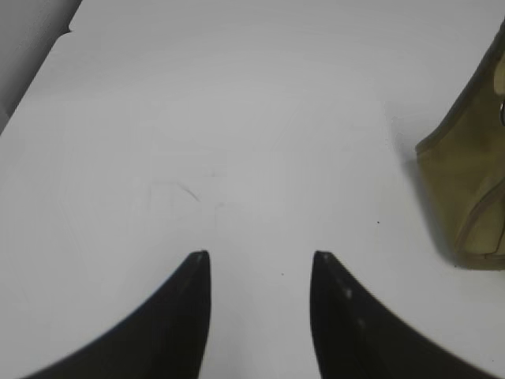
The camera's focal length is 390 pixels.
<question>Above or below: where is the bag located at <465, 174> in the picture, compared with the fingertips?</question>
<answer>In the picture, the bag located at <465, 174> is above the fingertips.</answer>
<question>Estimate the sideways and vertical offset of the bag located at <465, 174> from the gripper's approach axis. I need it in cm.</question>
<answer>The sideways and vertical offset from the gripper's axis to the bag located at <465, 174> is 20.6 cm to the right and 6.2 cm down.</answer>
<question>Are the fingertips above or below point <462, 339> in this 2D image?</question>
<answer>The fingertips appear above point <462, 339> in the 2D image.</answer>
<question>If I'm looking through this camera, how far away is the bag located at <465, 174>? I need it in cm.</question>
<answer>The z-distance from the camera to the bag located at <465, 174> is 38.8 cm.</answer>
